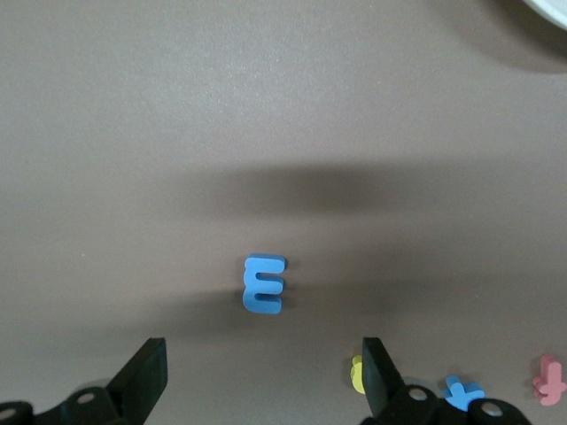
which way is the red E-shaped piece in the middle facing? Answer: The E-shaped piece is blue, not red, and its open side faces right.
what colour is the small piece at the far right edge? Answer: It's pink.
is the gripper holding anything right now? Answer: No, the jaws are open and nothing is gripped between them.
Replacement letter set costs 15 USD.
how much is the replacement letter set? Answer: It costs 15 USD.
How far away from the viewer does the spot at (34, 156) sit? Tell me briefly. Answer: About 0.198 m from the camera.
